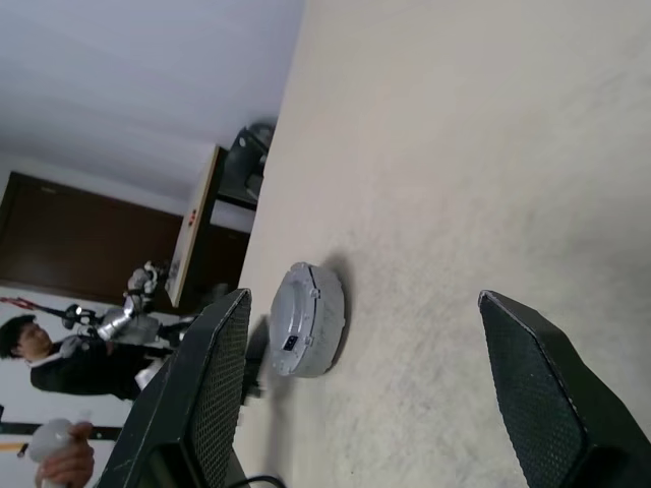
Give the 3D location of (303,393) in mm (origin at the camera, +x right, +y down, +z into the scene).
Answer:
(-16, 125, 335)

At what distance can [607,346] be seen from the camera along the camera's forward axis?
0.125m

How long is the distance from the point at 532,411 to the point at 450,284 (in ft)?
0.413

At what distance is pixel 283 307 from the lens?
1.060 ft

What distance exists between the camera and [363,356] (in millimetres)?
263

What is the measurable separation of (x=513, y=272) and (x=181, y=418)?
0.475 ft

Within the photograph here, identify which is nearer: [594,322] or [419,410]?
[594,322]

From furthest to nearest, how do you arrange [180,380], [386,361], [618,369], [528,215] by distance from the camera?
[386,361] → [528,215] → [618,369] → [180,380]

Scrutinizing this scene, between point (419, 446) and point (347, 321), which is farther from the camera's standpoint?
point (347, 321)

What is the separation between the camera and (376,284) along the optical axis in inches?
10.54

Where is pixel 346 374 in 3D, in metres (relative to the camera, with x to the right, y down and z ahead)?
(0.016, 0.090, 0.277)

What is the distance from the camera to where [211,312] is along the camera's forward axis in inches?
3.59

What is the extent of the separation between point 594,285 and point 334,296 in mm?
187

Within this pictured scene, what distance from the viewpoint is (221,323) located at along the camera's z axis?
84mm

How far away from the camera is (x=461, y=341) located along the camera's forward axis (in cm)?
18.5

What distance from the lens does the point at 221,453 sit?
0.076 metres

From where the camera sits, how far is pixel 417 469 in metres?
0.191

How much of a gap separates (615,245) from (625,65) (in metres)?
0.066

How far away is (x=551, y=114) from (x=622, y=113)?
0.029m

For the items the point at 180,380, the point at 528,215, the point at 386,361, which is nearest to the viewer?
the point at 180,380

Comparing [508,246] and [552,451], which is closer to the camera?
[552,451]

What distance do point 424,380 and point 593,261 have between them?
0.100m

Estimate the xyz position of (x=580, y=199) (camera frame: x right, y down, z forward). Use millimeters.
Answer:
(93, -16, 145)
